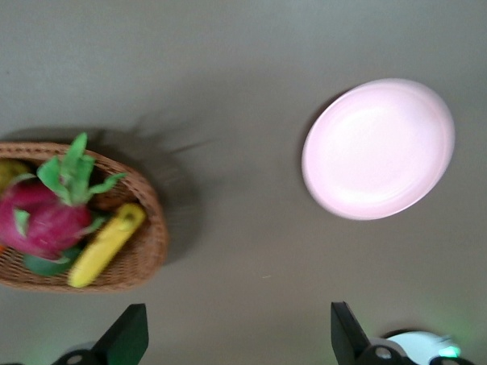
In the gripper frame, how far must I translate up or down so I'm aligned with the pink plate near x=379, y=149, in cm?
9.1 centimeters up
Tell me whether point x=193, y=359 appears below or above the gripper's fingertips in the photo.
below
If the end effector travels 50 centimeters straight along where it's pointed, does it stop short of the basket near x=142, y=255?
no
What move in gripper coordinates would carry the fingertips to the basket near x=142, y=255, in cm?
17.3 centimeters left; 7.6 centimeters down; 32.6 centimeters forward
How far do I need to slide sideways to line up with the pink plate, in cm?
18.1 centimeters right
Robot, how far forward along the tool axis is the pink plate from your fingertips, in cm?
28.2 centimeters
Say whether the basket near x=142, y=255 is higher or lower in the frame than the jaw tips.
higher
